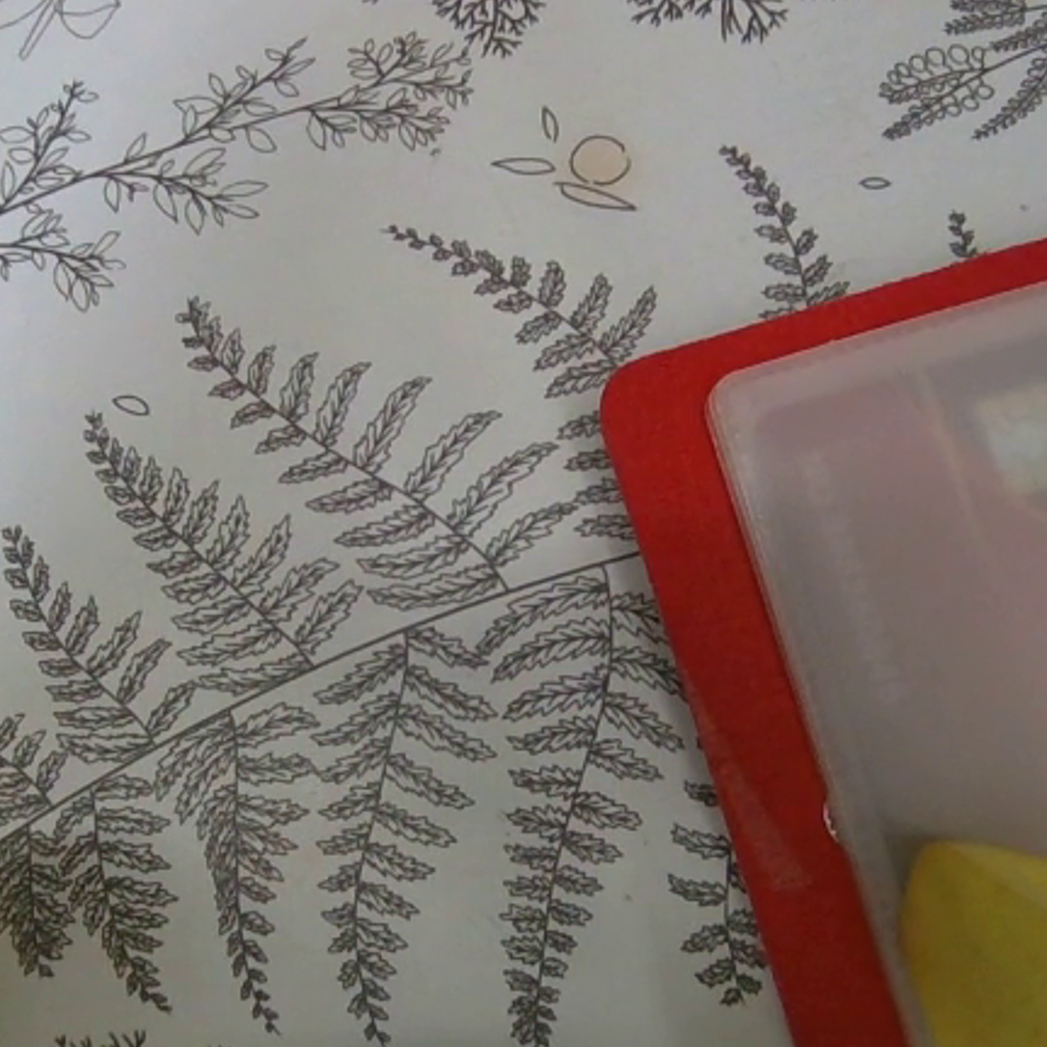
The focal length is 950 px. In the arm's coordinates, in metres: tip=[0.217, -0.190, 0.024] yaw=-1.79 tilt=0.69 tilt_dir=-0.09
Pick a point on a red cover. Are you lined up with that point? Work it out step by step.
Red cover: pixel (829, 977)
Where the gripper would land if lowered straight down: (443, 886)
Gap right in the picture ~ 0.040 m
Gap up in the picture ~ -0.009 m
Picture right, in the arm's axes = (cos(yaw), sin(yaw)) = (cos(-1.79), sin(-1.79)) = (-0.217, -0.976)
Picture up, in the arm's axes = (-sin(yaw), cos(yaw)) = (0.976, -0.217)
Move = gap right * picture right + gap up * picture up = 0.040 * (-0.217, -0.976) + (-0.009) * (0.976, -0.217) = (-0.017, -0.037) m
Target = tip + move = (0.217, -0.190) + (-0.017, -0.037) = (0.200, -0.227) m
Distance to move = sqrt((-0.017)**2 + (-0.037)**2) = 0.041 m
Lined up (within 0.02 m)? 0.041 >= 0.02, so no
